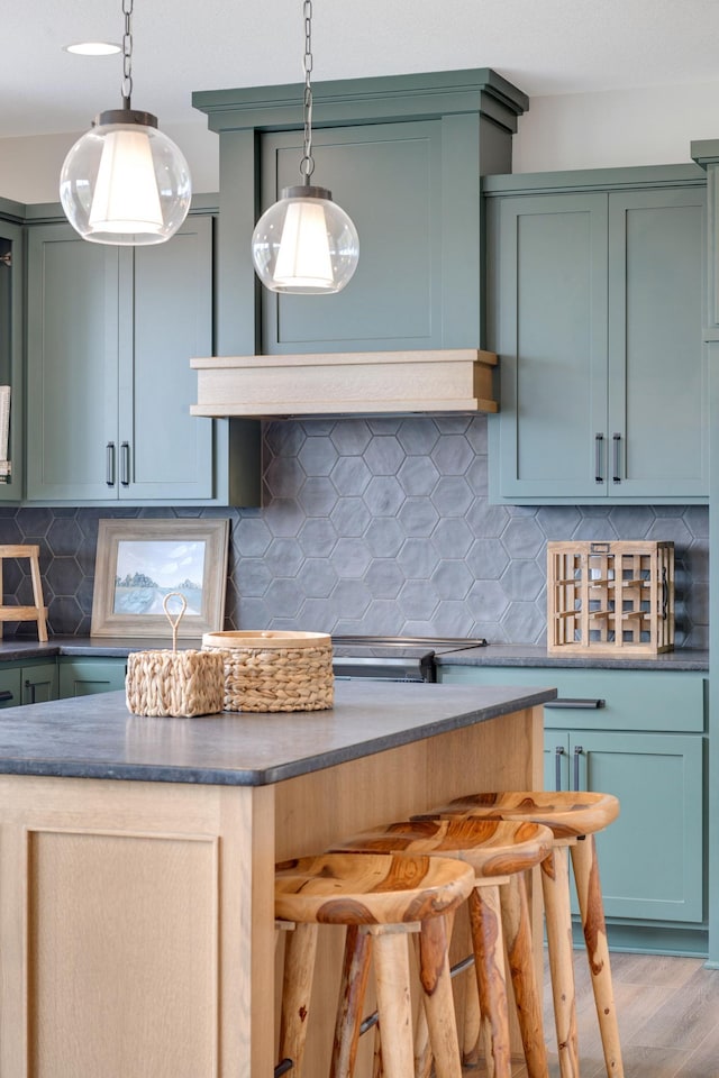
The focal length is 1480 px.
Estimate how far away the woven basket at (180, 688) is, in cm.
285.2
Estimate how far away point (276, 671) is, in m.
2.96
